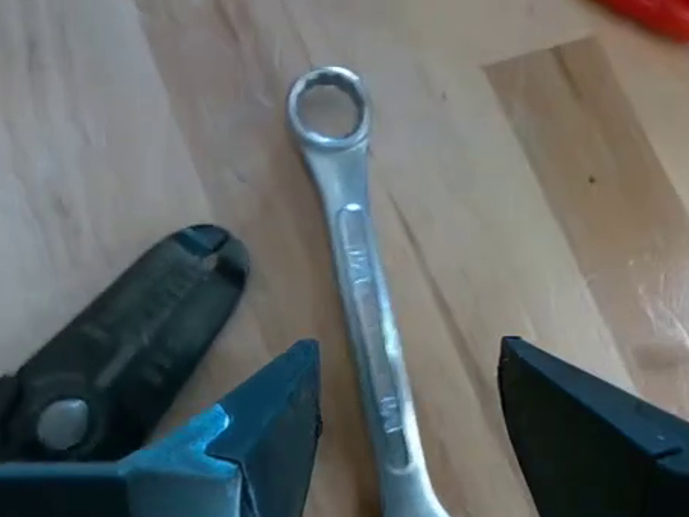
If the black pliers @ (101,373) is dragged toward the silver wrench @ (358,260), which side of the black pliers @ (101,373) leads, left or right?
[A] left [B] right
B
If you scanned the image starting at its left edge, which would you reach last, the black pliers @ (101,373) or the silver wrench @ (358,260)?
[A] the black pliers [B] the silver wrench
B
